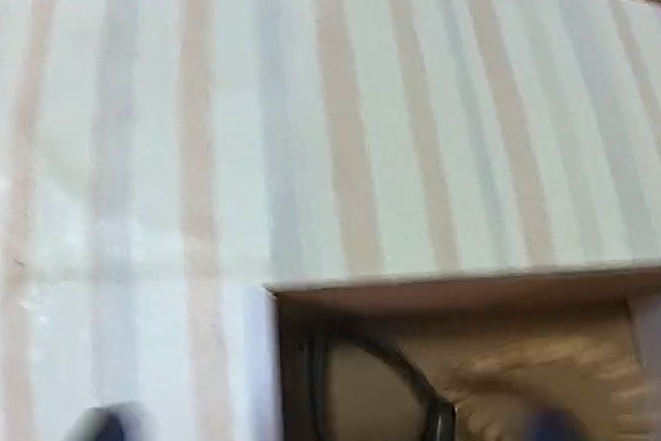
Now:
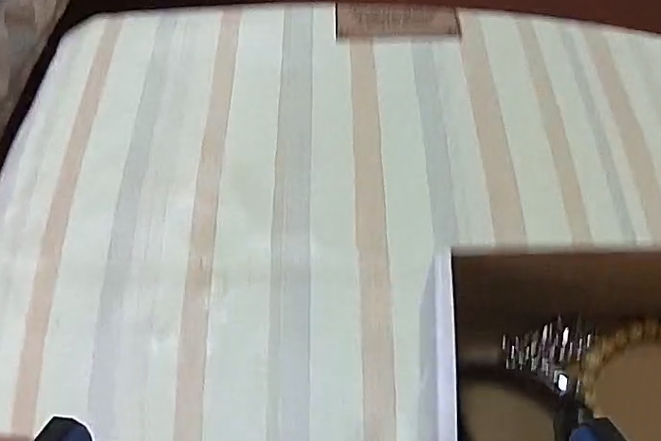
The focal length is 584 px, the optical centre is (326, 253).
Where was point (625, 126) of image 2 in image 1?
[498, 80]
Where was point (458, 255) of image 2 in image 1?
[279, 288]
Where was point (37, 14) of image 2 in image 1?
out of view
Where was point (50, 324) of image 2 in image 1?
out of view
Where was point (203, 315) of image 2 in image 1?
[22, 320]
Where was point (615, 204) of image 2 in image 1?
[482, 178]
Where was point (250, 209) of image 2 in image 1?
[66, 192]
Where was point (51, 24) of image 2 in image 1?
out of view
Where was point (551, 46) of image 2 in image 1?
out of view
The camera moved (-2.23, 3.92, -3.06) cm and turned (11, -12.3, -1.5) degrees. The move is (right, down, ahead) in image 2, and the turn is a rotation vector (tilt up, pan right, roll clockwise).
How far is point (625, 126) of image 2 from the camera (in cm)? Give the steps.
In image 1: (498, 80)
Lens distortion: too large to triangulate
Estimated depth ≈ 29.0 cm
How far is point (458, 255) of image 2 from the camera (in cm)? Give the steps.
In image 1: (279, 288)
Lens distortion: small
With the camera's turn undone = (279, 288) rotated by (-11, 12.3, 1.5) degrees = (403, 405)
Parallax in y = 405 - 255 = 150 px
Pixels from centre = 405 - 253 = 152 px
Depth = (focal length × move down - pixels from centre × move ahead) / parallax = (584 × 3.92 - 152 × (-3.06)) / 150 = (2289.28 - (-465.12)) / 150 = 2754.4 / 150 = 18.4 cm
